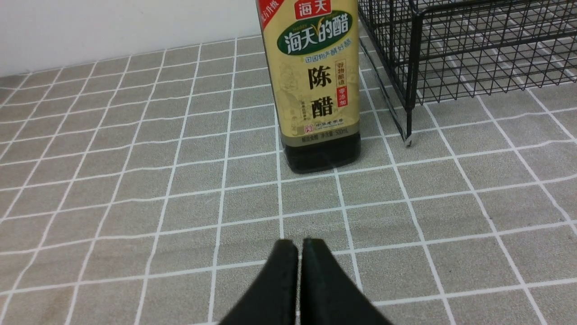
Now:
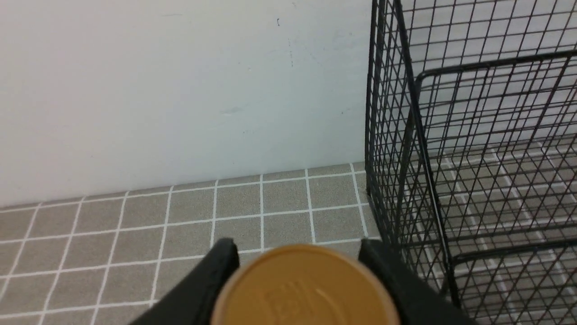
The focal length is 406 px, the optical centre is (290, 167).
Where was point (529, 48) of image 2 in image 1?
out of view
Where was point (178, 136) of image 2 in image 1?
out of view
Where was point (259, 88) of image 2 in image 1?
out of view
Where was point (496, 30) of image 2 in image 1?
out of view
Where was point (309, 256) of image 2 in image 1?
moved
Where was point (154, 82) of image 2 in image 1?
out of view
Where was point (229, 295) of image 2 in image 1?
on the gripper
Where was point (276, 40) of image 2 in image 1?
out of view
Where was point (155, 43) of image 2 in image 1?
out of view
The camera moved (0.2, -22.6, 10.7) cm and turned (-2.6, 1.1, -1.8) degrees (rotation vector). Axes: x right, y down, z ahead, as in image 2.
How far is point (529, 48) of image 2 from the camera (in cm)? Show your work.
In image 1: out of view, so can't triangulate
Estimated depth ≈ 35.1 cm
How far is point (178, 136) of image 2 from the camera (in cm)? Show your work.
In image 1: out of view, so can't triangulate
Estimated depth ≈ 40.6 cm
